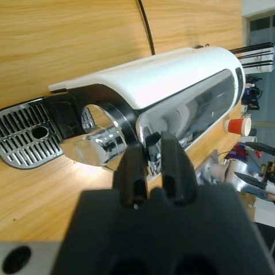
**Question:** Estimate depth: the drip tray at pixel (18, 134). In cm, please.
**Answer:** about 23.3 cm

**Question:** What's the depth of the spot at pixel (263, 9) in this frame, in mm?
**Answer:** about 1906 mm

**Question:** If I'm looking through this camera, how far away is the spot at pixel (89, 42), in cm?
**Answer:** about 30.8 cm

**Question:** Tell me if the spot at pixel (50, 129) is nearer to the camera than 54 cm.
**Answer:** yep

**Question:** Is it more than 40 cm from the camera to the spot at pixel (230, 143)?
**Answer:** yep

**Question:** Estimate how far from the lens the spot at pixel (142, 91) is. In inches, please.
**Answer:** about 5.1 in

